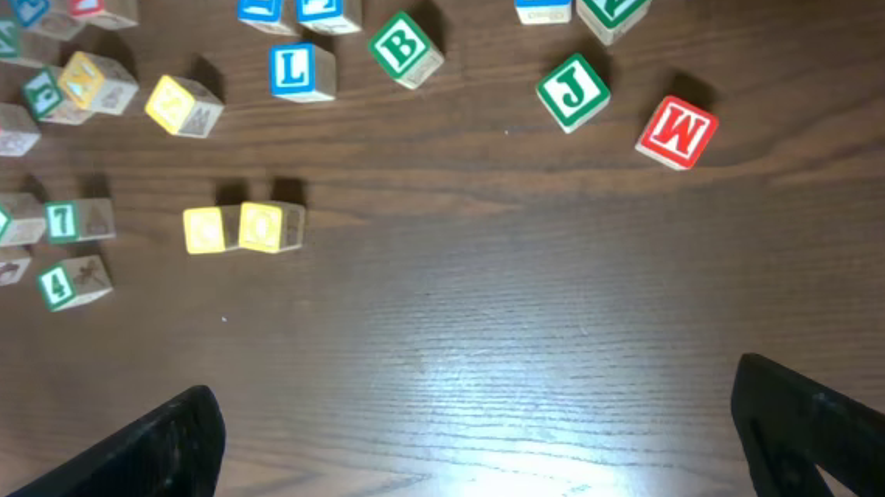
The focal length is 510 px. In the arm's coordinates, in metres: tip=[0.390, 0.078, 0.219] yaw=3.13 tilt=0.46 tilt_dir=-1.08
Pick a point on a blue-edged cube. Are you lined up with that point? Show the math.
Blue-edged cube: at (300, 62)
Where the gripper would land: (546, 274)
Error right in the picture ≈ -0.148 m
Error up in the picture ≈ 0.130 m
Picture right, in the arm's axes = (cos(yaw), sin(yaw)) = (cos(3.13), sin(3.13)) = (-1.000, 0.012)
Picture up, in the arm's axes = (-sin(yaw), cos(yaw)) = (-0.012, -1.000)
Move = error right × picture right + error up × picture up = -0.148 × (-1.000, 0.012) + 0.130 × (-0.012, -1.000) = (0.146, -0.132) m
New position = tip + move = (0.390, 0.078) + (0.146, -0.132) = (0.536, -0.054) m
Length of the move = √(0.146² + (-0.132)²) = 0.197 m
Lined up (within 0.02 m)? 0.197 ≥ 0.02, so no
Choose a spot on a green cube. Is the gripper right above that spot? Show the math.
Green cube: at (573, 90)
Where the gripper would land: (546, 274)
Error right in the picture ≈ 0.017 m
Error up in the picture ≈ 0.104 m
Picture right, in the arm's axes = (cos(yaw), sin(yaw)) = (cos(3.13), sin(3.13)) = (-1.000, 0.012)
Picture up, in the arm's axes = (-sin(yaw), cos(yaw)) = (-0.012, -1.000)
Move = error right × picture right + error up × picture up = 0.017 × (-1.000, 0.012) + 0.104 × (-0.012, -1.000) = (-0.018, -0.104) m
New position = tip + move = (0.390, 0.078) + (-0.018, -0.104) = (0.372, -0.026) m
Length of the move = √((-0.018)² + (-0.104)²) = 0.106 m
Lined up (within 0.02 m)? 0.106 ≥ 0.02, so no
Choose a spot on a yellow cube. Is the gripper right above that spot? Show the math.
Yellow cube: at (272, 221)
Where the gripper would land: (546, 274)
Error right in the picture ≈ -0.172 m
Error up in the picture ≈ 0.032 m
Picture right, in the arm's axes = (cos(yaw), sin(yaw)) = (cos(3.13), sin(3.13)) = (-1.000, 0.012)
Picture up, in the arm's axes = (-sin(yaw), cos(yaw)) = (-0.012, -1.000)
Move = error right × picture right + error up × picture up = -0.172 × (-1.000, 0.012) + 0.032 × (-0.012, -1.000) = (0.172, -0.034) m
New position = tip + move = (0.390, 0.078) + (0.172, -0.034) = (0.562, 0.044) m
Length of the move = √(0.172² + (-0.034)²) = 0.175 m
Lined up (within 0.02 m)? 0.175 ≥ 0.02, so no
